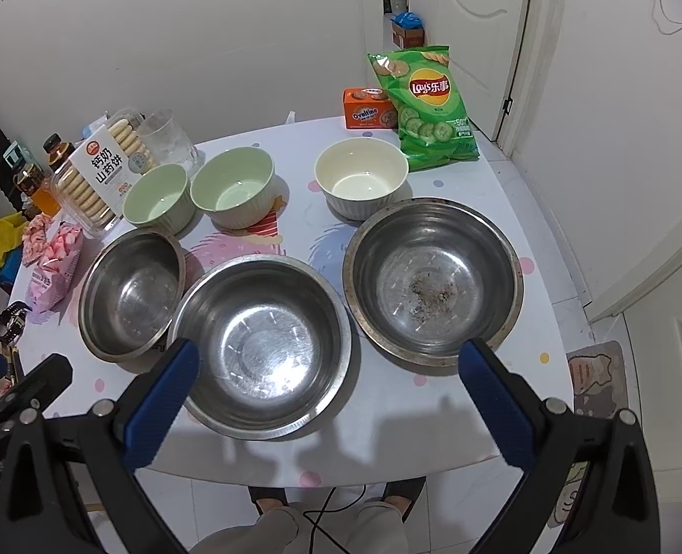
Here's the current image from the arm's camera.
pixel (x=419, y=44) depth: 200 centimetres.
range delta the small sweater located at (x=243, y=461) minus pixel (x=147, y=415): Not in frame.
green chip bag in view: Yes.
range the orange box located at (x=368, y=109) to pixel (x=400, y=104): 7 centimetres.
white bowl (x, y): (x=361, y=177)
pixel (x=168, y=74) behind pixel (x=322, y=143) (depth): 33 centimetres.
